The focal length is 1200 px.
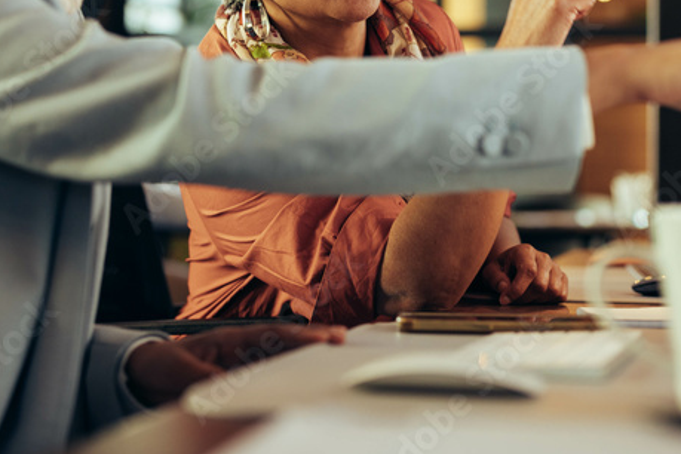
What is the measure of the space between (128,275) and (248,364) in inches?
31.9

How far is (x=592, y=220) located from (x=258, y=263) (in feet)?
12.5

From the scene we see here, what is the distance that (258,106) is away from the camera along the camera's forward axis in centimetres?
76

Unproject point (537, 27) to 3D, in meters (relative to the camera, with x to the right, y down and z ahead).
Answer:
(0.22, -0.22, 1.33)

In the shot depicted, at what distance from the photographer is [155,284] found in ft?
5.53

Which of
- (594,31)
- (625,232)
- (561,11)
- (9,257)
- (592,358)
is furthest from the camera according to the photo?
(594,31)

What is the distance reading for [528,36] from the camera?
4.40 ft

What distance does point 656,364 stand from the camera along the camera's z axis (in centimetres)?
76

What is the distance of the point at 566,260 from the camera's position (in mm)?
2252

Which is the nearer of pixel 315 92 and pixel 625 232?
pixel 315 92

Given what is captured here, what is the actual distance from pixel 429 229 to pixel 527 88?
55cm

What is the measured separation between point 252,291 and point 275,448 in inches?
43.9

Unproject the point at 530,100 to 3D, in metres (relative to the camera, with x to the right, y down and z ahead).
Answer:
(0.12, -0.08, 0.75)

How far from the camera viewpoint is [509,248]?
4.83 feet

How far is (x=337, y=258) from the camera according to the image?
4.50ft

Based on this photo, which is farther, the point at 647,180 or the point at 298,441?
the point at 647,180

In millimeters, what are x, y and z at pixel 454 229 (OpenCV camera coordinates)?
(123, 2, 1285)

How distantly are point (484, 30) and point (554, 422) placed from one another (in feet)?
21.1

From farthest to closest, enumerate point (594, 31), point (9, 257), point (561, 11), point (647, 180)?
point (594, 31) → point (647, 180) → point (561, 11) → point (9, 257)

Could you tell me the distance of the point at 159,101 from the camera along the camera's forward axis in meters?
0.77

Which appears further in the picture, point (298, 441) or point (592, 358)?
point (592, 358)

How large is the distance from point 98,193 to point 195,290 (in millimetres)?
749

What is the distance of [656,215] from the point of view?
23.0 inches
